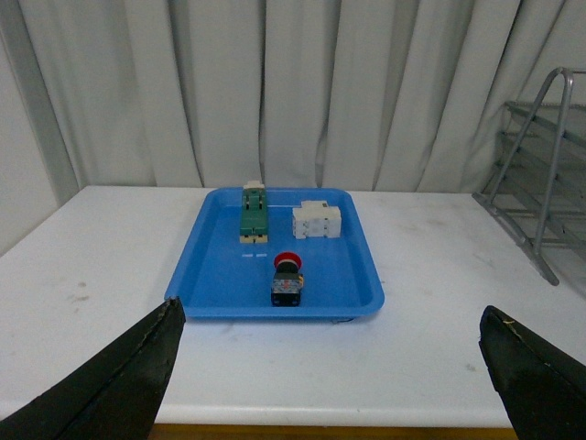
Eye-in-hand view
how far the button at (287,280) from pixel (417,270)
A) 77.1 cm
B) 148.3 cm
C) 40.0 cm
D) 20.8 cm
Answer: D)
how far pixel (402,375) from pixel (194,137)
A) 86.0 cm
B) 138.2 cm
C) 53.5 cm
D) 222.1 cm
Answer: C)
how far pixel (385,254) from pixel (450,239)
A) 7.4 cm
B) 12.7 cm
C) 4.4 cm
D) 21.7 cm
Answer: B)
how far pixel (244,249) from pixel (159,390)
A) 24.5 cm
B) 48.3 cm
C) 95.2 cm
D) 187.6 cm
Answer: B)
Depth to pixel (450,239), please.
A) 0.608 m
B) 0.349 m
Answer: A)
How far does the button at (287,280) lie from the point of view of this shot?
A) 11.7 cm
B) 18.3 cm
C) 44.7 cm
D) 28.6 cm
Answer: C)
